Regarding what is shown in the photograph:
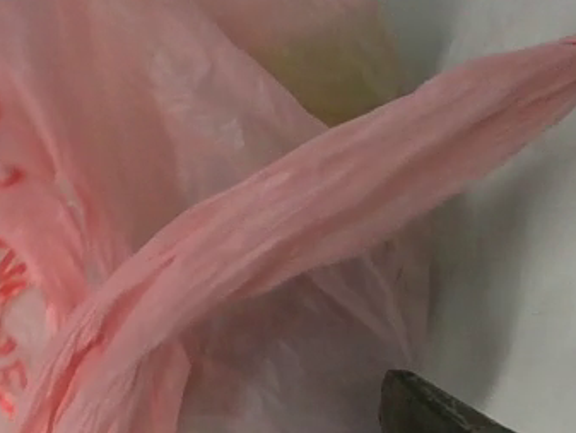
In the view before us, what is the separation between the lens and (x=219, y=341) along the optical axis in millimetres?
211

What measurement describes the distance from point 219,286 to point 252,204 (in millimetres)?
21

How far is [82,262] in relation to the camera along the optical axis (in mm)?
194

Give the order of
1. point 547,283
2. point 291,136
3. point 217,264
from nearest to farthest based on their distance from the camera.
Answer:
point 217,264 < point 291,136 < point 547,283

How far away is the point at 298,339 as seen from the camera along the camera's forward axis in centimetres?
22.5

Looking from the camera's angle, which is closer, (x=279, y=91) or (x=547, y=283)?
(x=279, y=91)

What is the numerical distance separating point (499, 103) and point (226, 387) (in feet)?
0.35

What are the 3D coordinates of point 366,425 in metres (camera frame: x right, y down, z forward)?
(0.025, 0.068, 0.240)

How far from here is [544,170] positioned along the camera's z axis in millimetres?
314

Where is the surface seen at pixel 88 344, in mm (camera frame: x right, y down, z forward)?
(-49, 31, 176)

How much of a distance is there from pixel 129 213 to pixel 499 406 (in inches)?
7.81

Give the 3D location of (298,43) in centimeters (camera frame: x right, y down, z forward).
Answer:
(0.3, -5.7, 25.6)

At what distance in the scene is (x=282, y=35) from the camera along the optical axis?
251 millimetres

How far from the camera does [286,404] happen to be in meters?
0.23

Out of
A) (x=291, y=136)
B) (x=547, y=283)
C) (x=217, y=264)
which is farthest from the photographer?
(x=547, y=283)

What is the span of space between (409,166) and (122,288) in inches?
2.90

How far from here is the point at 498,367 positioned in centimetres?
32.1

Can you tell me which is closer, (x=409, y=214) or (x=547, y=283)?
(x=409, y=214)

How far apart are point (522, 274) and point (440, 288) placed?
0.111ft

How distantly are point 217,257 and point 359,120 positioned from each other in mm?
46

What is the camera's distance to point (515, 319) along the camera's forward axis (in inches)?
12.54

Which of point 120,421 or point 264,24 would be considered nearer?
point 120,421

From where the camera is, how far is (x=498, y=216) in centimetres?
32.0
